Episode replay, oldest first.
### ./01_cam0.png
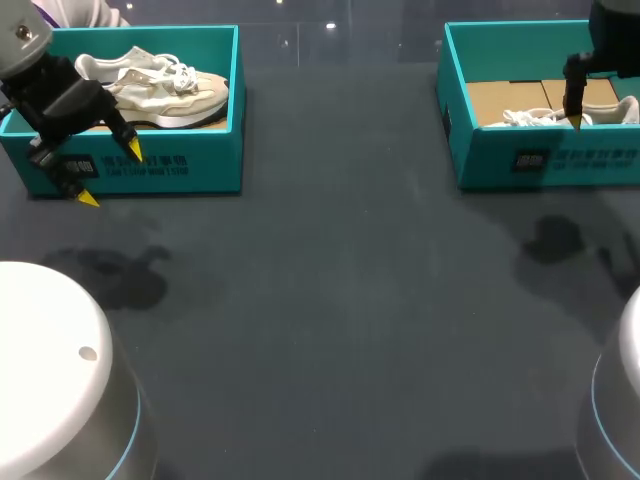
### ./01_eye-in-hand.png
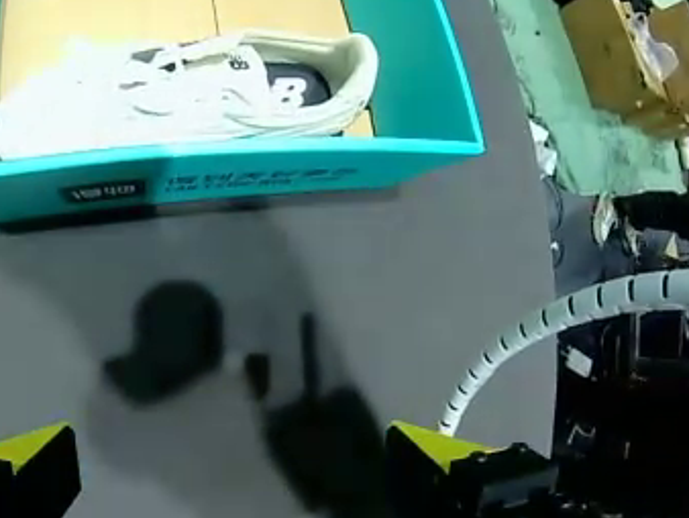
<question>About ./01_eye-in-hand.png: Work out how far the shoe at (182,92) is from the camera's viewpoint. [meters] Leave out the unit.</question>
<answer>0.246</answer>
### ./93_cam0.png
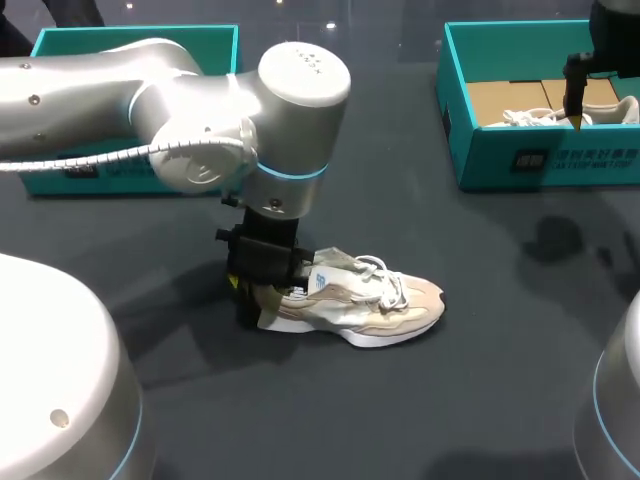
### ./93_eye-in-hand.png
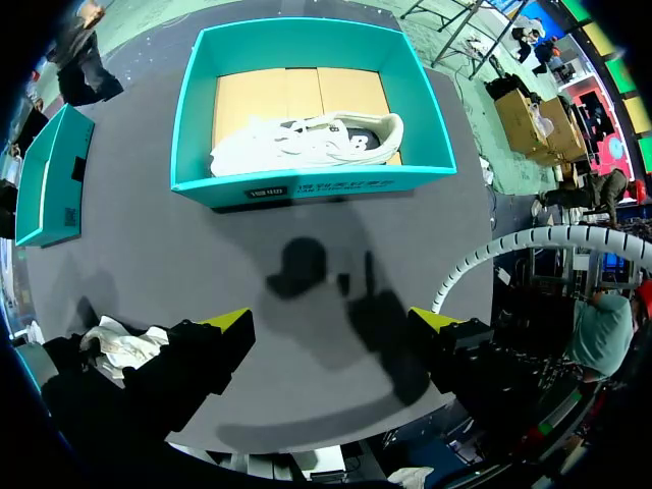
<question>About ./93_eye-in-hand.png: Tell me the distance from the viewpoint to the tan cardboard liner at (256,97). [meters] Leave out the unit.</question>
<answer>0.332</answer>
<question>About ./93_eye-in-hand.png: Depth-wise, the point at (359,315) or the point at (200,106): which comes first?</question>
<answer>point at (200,106)</answer>
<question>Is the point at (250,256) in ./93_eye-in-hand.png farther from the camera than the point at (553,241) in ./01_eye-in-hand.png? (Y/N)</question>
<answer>N</answer>
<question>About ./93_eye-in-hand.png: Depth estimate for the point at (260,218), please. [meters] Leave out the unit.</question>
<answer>0.341</answer>
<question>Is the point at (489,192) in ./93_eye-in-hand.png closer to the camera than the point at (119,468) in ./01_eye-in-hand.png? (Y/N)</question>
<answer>N</answer>
